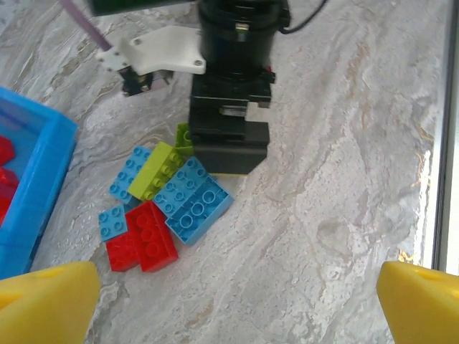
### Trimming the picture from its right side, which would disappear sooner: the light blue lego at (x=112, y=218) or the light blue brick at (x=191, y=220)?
The light blue brick

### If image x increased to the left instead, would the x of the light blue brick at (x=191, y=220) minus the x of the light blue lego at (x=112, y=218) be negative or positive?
Negative

